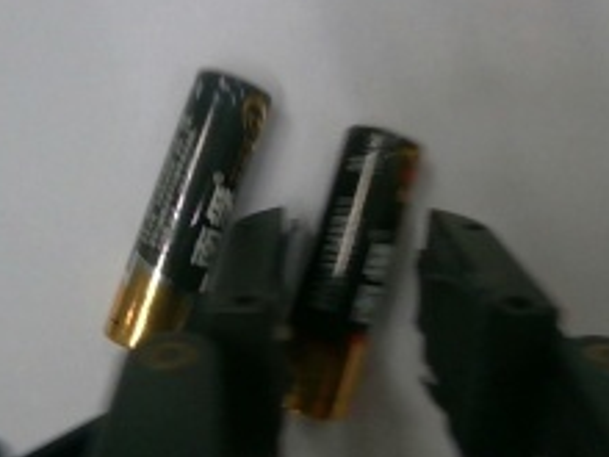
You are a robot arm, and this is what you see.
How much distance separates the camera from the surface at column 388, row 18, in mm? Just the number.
115
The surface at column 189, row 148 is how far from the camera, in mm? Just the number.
101
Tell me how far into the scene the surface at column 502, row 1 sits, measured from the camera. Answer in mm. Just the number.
115
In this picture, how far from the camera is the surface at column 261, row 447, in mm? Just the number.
76
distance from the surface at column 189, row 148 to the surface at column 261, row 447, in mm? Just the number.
51
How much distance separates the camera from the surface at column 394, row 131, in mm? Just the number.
114
